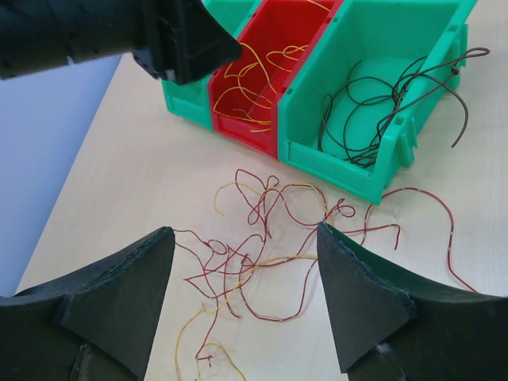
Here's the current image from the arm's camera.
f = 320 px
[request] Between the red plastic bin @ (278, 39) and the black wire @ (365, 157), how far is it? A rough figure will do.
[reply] approx. 0.22 m
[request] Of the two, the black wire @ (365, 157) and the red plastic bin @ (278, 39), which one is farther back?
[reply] the red plastic bin
